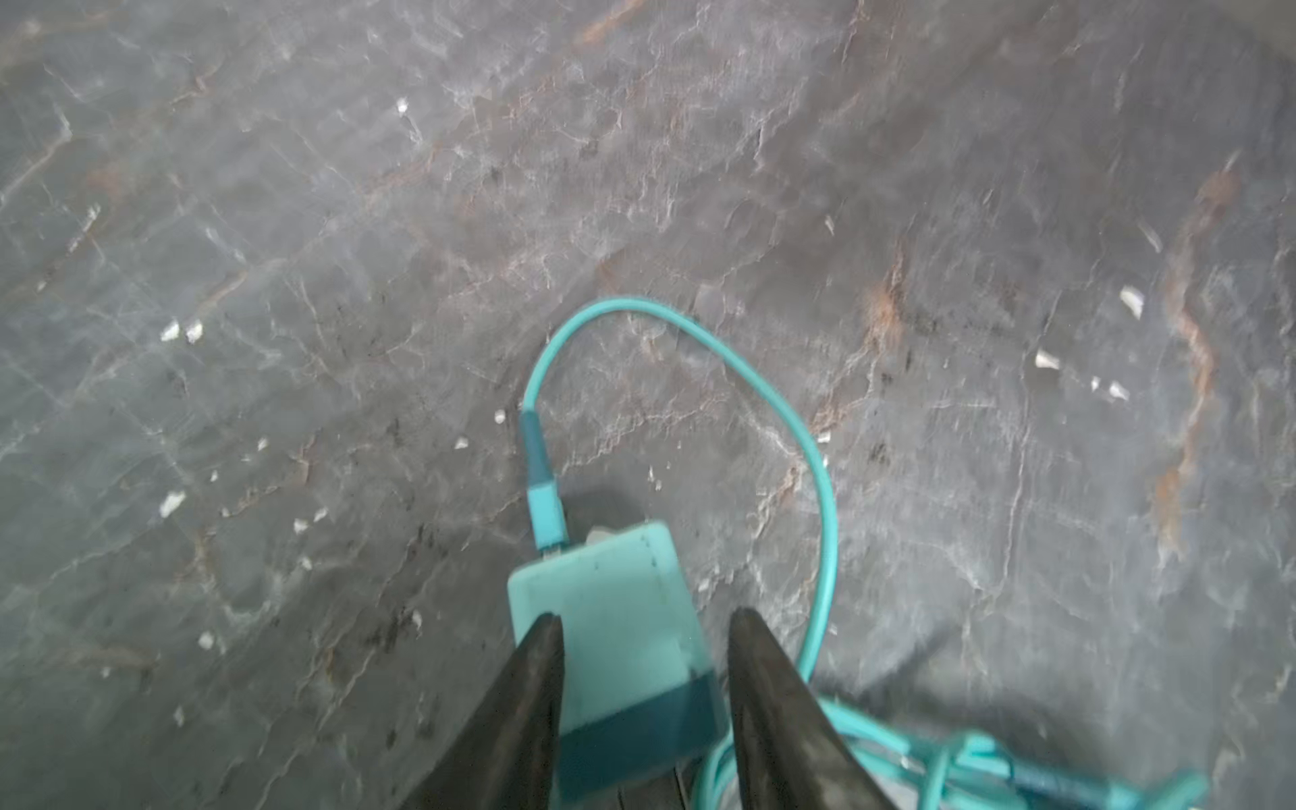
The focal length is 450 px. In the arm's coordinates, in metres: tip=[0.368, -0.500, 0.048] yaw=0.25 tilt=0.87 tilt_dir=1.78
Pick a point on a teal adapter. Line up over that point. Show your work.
Teal adapter: at (625, 652)
Going straight down, the gripper lands at: (643, 643)
Error right in the picture ≈ -0.005 m
Error up in the picture ≈ -0.002 m
Picture right, in the arm's axes = (cos(yaw), sin(yaw)) = (cos(0.25), sin(0.25)) = (0.969, 0.247)
Picture up, in the arm's axes = (-sin(yaw), cos(yaw)) = (-0.247, 0.969)
Move = error right × picture right + error up × picture up = -0.005 × (0.969, 0.247) + (-0.002) × (-0.247, 0.969) = (-0.004, -0.003) m
New position = tip + move = (0.368, -0.500) + (-0.004, -0.003) = (0.364, -0.503) m
Distance to move = √((-0.004)² + (-0.003)²) = 0.005 m
Lined up already (within 0.02 m)? 0.005 < 0.02, so yes
